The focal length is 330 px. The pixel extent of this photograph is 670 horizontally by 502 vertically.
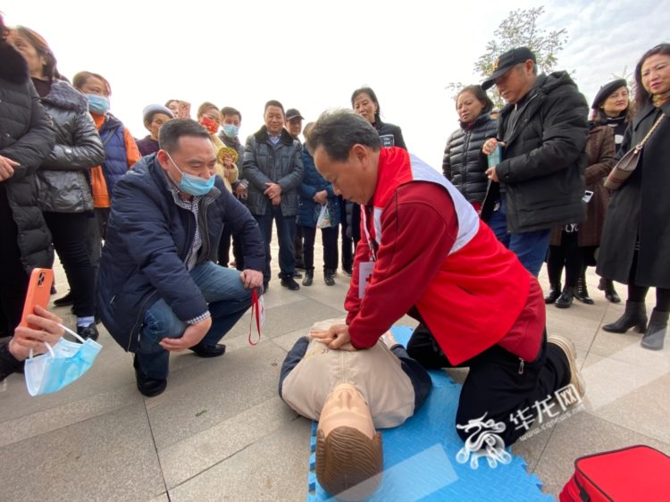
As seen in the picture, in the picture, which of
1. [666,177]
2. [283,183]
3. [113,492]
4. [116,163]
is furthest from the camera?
[283,183]

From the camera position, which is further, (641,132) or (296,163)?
(296,163)

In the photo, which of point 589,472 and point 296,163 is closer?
point 589,472

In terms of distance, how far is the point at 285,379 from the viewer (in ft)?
5.10

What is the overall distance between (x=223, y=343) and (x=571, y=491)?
2.02 metres

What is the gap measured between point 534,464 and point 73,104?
10.6 feet

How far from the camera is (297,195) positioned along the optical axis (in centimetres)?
362

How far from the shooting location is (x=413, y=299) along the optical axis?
4.19 feet

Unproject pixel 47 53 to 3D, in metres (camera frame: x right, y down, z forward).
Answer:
(-1.83, -1.26, 2.08)

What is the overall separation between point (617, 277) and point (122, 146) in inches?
158

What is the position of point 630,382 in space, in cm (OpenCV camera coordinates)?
(159, 71, 175)

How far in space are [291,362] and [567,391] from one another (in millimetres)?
1338

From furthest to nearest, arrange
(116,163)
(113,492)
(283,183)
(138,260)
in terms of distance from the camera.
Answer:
(283,183) → (116,163) → (138,260) → (113,492)

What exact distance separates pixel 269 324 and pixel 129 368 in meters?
0.97

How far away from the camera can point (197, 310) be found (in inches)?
61.9

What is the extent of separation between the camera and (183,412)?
61.8 inches

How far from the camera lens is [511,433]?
4.32 feet

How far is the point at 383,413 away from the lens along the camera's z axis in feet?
4.54

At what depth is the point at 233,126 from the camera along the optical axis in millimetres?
3984

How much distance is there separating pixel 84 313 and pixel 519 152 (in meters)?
3.27

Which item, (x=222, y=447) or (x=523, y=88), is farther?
(x=523, y=88)

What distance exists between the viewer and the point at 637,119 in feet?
7.62

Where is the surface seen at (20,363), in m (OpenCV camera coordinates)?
(-1.82, 0.65, 1.88)
